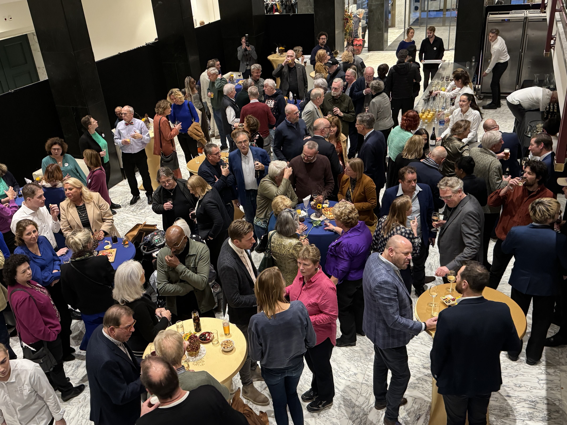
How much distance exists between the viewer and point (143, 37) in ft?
51.2

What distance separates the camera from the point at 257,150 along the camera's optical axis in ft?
20.7

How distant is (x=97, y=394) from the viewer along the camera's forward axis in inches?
129

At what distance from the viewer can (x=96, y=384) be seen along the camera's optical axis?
10.7 feet

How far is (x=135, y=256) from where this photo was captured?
5522 mm

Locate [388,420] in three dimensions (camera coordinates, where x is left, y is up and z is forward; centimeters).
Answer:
(-86, -171, 412)

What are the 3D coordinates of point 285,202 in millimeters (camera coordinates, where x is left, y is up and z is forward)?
(-21, 98, 4950)

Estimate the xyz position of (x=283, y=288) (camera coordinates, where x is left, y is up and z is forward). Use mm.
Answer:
(-1, -524, 3421)

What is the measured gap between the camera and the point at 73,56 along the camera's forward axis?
821 cm

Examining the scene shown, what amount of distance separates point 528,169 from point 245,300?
2961mm

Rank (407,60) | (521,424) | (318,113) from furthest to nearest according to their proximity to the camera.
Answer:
(407,60)
(318,113)
(521,424)

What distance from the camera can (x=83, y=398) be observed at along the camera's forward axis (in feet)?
15.3

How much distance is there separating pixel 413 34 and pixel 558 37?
811 centimetres

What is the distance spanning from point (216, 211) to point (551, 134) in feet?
13.6

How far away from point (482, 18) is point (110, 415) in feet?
39.3

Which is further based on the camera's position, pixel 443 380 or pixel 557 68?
pixel 557 68

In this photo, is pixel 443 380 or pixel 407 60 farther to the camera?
pixel 407 60

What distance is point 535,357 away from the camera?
15.3 ft

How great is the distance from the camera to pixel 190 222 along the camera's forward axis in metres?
5.60

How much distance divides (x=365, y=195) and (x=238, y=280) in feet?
6.80

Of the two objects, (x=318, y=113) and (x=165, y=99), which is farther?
(x=165, y=99)

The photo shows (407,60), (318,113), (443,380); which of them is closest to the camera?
(443,380)

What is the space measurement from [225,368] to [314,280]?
3.08 feet
